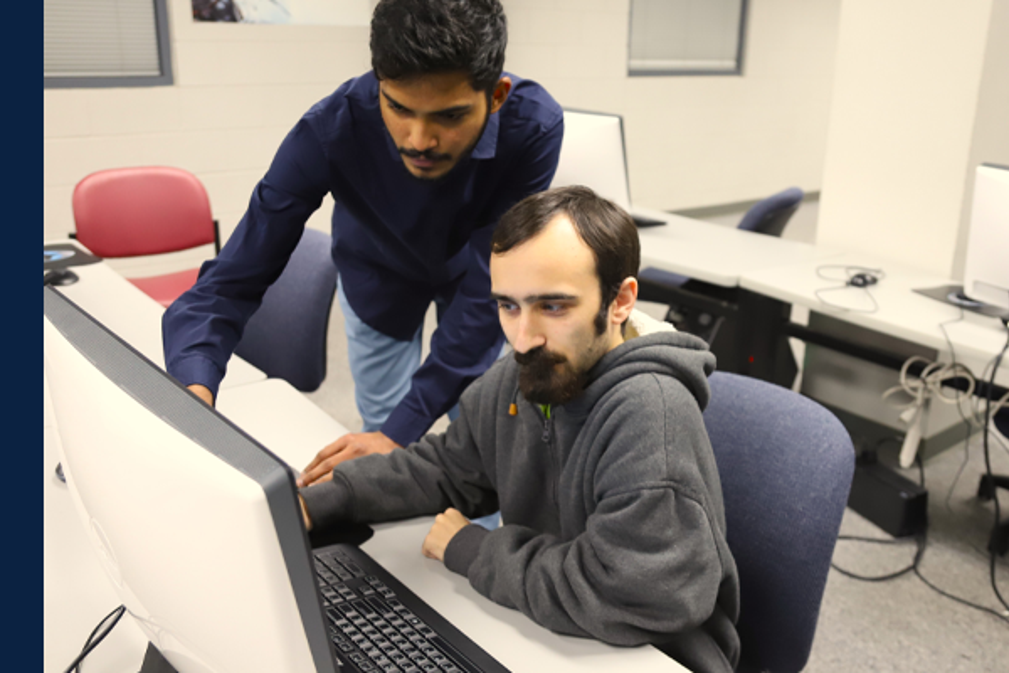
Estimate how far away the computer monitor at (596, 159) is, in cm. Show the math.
Edge pixels: (618, 115), (618, 205)
Physical size ~ 27.8 cm
Size in pixels = 205 - 115 = 90 px
Focal length ~ 890 px
Distance = focal length * physical size / size in pixels = 890 * 27.8 / 90 = 274.9 cm
